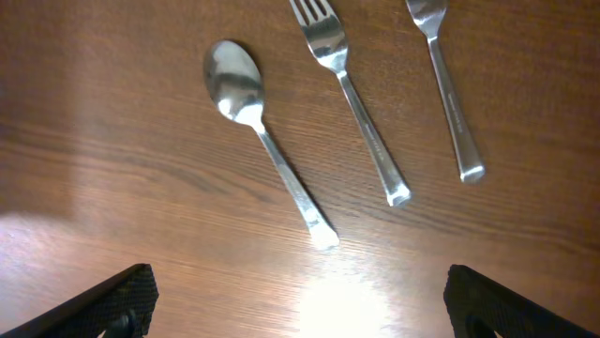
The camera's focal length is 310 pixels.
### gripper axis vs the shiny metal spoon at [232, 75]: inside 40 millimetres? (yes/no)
No.

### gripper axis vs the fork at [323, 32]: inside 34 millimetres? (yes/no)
No.

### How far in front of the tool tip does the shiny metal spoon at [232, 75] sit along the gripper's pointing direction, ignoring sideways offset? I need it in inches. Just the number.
6.6

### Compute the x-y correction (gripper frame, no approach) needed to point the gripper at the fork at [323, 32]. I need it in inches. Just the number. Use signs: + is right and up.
0.7, 2.7

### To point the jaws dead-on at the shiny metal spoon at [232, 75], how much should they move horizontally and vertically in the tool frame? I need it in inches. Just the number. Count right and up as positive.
-2.0, 1.5

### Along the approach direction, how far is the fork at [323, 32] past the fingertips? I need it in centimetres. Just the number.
17.4

